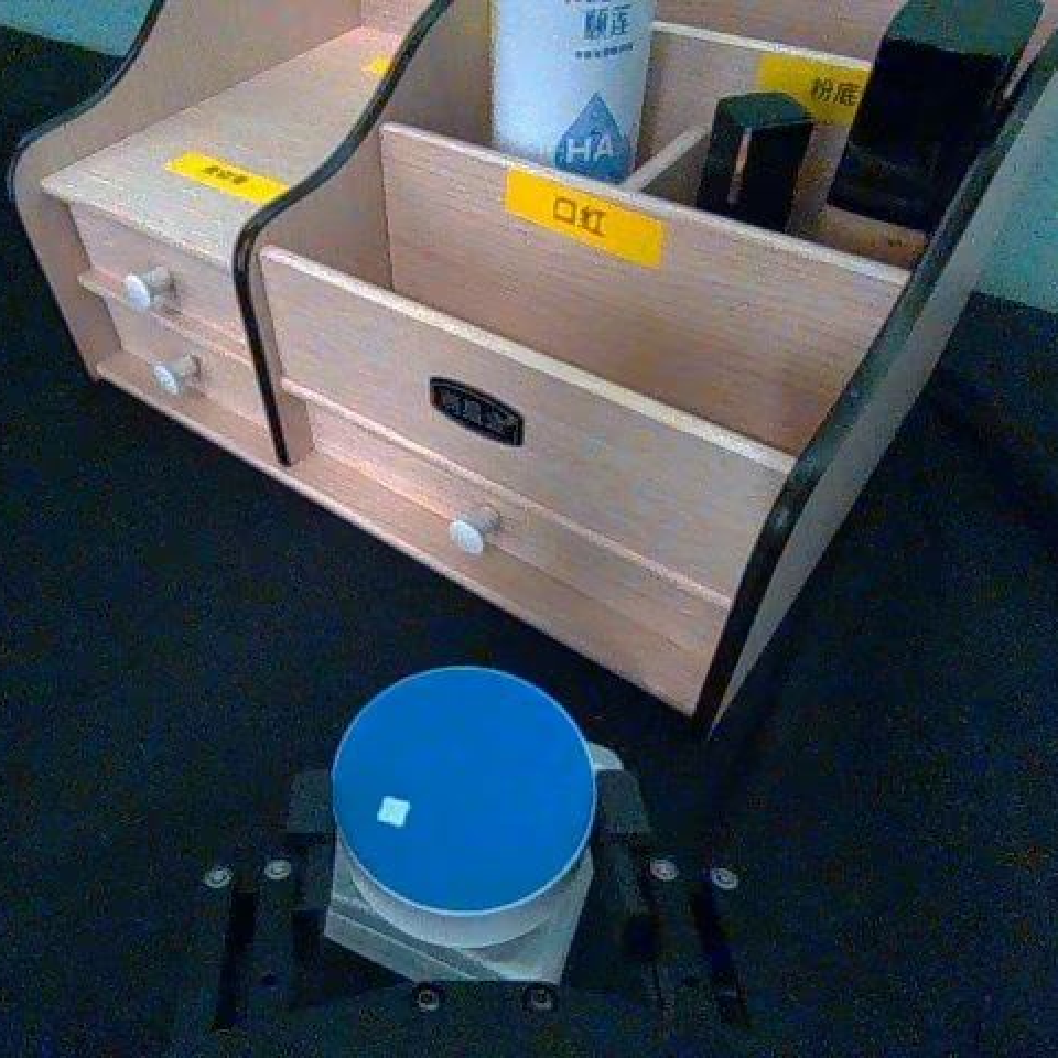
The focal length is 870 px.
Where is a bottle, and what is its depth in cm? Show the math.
Pixel: (569, 60)
Opposite edges: (494, 91), (644, 91)
Size in pixels = 644 - 494 = 150 px
True size ≈ 4.3 cm
Distance = focal length × true size / size in pixels = 870 × 4.3 / 150 = 24.9 cm
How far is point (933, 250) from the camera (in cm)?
19.0
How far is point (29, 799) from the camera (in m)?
0.237
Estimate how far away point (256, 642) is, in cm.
26.7
